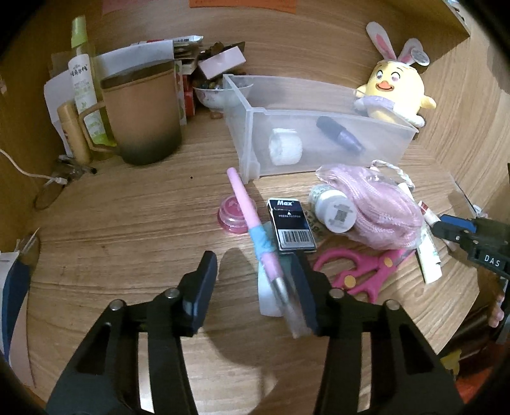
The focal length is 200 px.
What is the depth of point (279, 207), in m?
0.141
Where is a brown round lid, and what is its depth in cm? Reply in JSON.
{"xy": [147, 69], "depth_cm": 13.2}
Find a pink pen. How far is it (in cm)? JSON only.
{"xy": [289, 306], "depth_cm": 9.9}
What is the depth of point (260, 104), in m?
0.288
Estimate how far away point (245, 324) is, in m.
0.109
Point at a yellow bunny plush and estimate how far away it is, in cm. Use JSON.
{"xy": [394, 93], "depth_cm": 28.0}
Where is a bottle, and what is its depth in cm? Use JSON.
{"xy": [330, 205], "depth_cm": 12.7}
